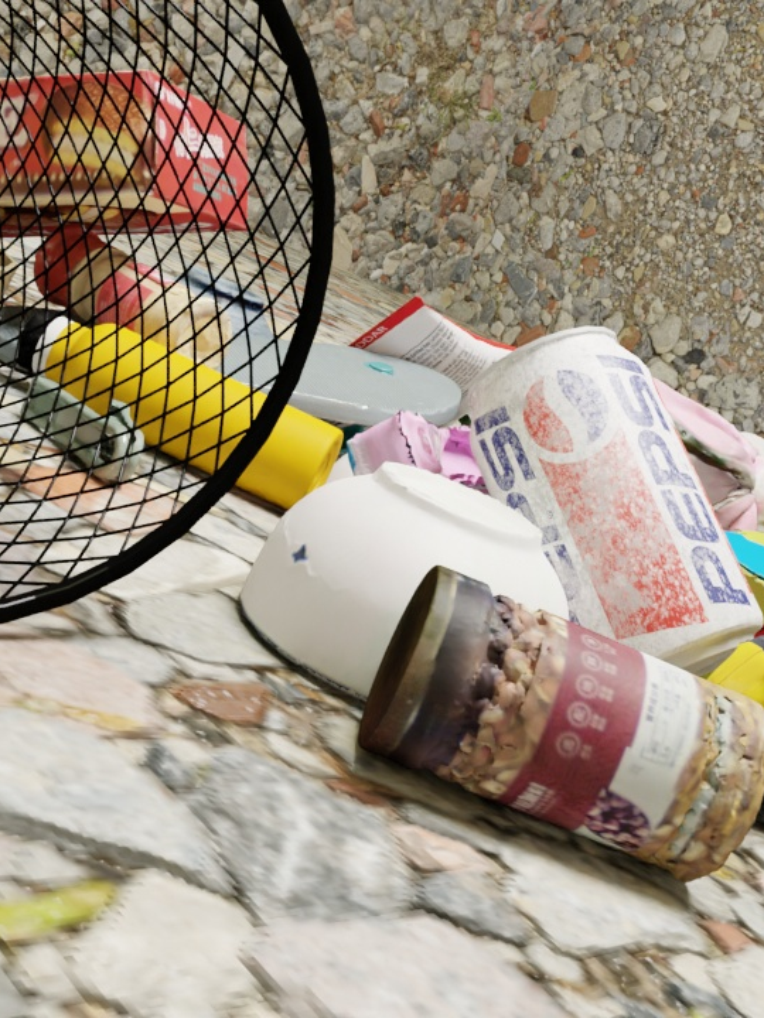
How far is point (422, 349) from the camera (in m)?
0.819
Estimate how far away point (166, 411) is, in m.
0.560
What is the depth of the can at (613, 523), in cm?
50.9
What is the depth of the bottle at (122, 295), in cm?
63.3
